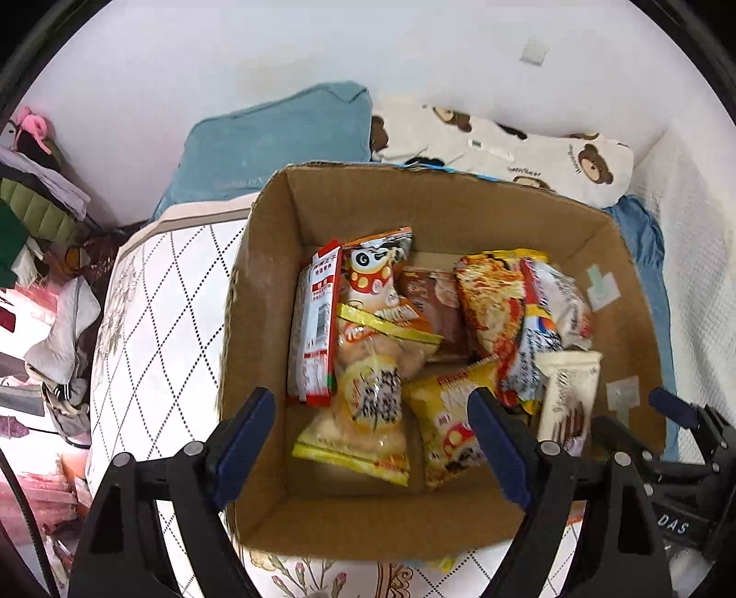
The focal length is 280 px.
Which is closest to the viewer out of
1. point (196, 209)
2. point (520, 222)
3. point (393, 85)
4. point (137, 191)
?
point (520, 222)

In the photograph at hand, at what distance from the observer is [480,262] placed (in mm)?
250

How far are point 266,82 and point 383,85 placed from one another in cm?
37.9

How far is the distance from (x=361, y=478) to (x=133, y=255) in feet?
1.329

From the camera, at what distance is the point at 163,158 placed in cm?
86.3

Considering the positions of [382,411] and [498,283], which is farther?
[498,283]

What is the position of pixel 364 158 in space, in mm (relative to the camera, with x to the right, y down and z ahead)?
(-12, -432, 726)

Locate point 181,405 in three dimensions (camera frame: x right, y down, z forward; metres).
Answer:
(-0.181, 0.092, 0.219)

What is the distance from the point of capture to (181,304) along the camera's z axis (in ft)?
0.827

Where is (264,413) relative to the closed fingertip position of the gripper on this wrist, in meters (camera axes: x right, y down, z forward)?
(-0.039, 0.005, -0.033)

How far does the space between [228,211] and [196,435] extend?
0.246 m

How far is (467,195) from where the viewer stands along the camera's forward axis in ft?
0.675

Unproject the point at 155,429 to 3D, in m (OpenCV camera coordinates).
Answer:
(-0.217, 0.122, 0.209)

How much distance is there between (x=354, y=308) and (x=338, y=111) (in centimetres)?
76.7

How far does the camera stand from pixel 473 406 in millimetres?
104

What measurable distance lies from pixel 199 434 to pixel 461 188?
1.026ft

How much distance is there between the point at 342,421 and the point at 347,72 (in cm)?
91.9

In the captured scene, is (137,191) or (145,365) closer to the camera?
(145,365)

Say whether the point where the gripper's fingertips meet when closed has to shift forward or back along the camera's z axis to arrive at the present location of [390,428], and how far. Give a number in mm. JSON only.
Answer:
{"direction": "forward", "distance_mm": 50}

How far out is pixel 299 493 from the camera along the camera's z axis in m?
0.185

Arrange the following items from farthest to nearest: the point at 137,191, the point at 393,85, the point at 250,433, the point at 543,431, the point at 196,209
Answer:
1. the point at 137,191
2. the point at 393,85
3. the point at 196,209
4. the point at 543,431
5. the point at 250,433

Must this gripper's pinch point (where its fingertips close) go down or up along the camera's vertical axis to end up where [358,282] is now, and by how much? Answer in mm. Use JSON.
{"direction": "up", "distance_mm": 57}

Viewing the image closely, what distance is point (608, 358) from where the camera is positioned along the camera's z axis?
0.207m

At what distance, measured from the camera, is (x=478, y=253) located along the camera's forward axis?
27.2 cm

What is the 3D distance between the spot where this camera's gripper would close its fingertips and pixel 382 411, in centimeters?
6.3

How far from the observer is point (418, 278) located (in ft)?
0.822

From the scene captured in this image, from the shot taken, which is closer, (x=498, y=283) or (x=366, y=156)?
(x=498, y=283)
